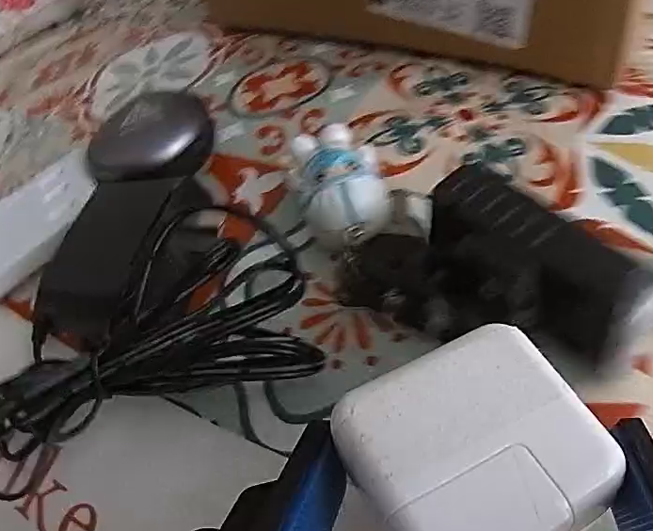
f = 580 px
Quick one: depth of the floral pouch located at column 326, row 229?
no floral pouch visible

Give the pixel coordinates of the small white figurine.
column 340, row 191

